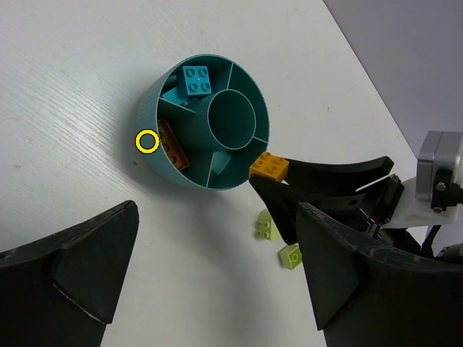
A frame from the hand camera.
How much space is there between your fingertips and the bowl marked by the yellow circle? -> approximately 18.1 centimetres
